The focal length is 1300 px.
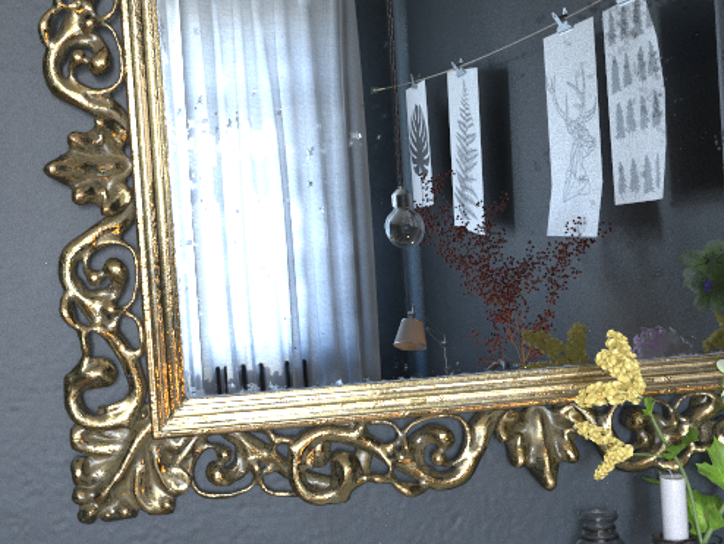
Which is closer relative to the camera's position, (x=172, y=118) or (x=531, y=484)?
(x=172, y=118)

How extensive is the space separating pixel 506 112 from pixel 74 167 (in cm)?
49

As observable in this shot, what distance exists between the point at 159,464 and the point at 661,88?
2.32 ft

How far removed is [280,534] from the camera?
57.7 inches

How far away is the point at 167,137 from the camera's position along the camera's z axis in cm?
140

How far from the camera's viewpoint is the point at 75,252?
1375mm

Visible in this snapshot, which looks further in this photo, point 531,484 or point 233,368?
point 531,484

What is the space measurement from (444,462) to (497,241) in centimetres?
25

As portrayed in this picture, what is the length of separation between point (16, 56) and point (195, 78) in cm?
20

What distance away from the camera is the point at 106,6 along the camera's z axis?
1.41 m

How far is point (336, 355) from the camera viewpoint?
4.75 ft

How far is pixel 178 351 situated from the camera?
1.41 meters

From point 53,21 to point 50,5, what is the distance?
2cm

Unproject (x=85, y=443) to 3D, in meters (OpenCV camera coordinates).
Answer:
(-0.30, 0.19, 1.39)

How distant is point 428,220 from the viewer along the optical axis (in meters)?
1.46

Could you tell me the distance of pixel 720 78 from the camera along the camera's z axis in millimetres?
1521

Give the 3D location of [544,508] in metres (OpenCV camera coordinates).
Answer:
(0.21, 0.27, 1.52)

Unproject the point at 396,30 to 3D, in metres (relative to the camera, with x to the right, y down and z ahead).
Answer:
(0.04, -0.27, 1.45)

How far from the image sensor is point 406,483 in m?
1.45

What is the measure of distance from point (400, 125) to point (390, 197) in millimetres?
81

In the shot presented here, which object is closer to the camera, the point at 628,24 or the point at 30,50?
the point at 30,50
